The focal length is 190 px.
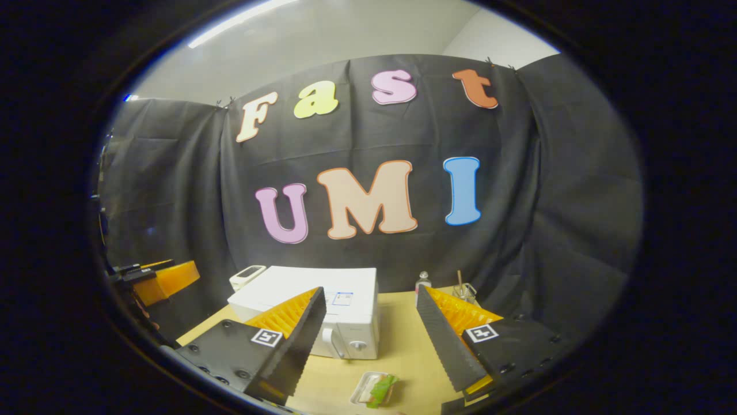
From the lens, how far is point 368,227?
737 mm

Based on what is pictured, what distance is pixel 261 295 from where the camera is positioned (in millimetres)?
427

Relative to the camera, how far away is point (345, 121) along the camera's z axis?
25.91 inches

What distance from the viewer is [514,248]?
0.684 m

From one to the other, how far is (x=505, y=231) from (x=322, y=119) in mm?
979

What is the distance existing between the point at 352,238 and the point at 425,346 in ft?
1.832

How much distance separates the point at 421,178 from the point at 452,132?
0.829 ft

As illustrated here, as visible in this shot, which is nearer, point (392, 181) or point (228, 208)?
point (392, 181)

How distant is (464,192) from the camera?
0.657 meters

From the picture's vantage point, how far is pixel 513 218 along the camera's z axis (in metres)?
0.653

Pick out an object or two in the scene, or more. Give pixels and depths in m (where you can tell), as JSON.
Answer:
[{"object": "small bottle", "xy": [422, 280]}, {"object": "microwave", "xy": [345, 322], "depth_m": 0.343}, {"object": "stick", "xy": [459, 278], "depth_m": 0.652}, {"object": "table", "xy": [403, 345], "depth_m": 0.454}]

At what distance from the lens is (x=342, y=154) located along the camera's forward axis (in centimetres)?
68.4

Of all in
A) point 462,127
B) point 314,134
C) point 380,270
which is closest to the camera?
point 462,127

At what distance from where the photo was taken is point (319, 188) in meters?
0.727

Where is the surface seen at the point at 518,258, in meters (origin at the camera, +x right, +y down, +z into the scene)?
(0.762, 0.262, 0.688)

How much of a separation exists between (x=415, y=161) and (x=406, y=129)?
0.147m

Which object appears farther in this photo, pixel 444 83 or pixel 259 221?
pixel 259 221

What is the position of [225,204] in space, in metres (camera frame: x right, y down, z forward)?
(-0.790, -0.052, 0.795)
